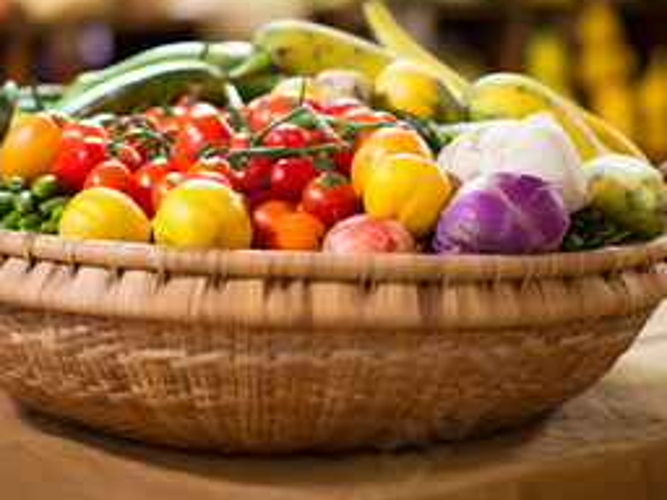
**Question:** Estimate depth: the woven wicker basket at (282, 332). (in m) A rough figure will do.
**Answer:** Maybe 1.00 metres.

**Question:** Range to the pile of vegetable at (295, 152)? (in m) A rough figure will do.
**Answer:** 1.09 metres from the camera.

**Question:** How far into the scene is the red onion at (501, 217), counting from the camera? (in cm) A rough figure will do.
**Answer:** About 103 centimetres.

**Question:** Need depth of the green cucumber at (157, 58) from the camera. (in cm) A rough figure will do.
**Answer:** Somewhere near 135 centimetres.

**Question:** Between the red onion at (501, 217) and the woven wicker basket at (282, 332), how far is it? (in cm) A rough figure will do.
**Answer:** roughly 14 centimetres

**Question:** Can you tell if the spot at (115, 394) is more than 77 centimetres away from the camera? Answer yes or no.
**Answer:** Yes.

